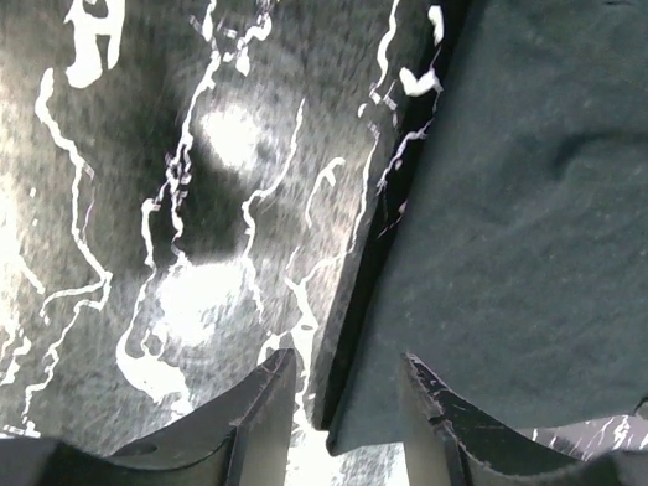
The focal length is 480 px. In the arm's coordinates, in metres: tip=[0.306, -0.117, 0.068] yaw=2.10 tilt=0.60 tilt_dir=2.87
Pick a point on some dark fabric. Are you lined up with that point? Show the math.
Dark fabric: at (569, 247)
Where the gripper would land if lowered vertically: (284, 292)
Offset right in the picture ≈ 0.145 m
Offset up in the picture ≈ 0.002 m
Picture right, in the arm's axes = (cos(yaw), sin(yaw)) = (cos(2.10), sin(2.10)) = (-0.505, 0.863)
Picture up, in the arm's axes = (-sin(yaw), cos(yaw)) = (-0.863, -0.505)
Move = offset right · picture right + offset up · picture up = 0.145 · (-0.505, 0.863) + 0.002 · (-0.863, -0.505) = (-0.075, 0.124) m
Target = tip + move = (0.306, -0.117) + (-0.075, 0.124) = (0.231, 0.007) m
Distance to move = √((-0.075)² + 0.124²) = 0.145 m
Lined up (within 0.02 m)? 0.145 ≥ 0.02, so no
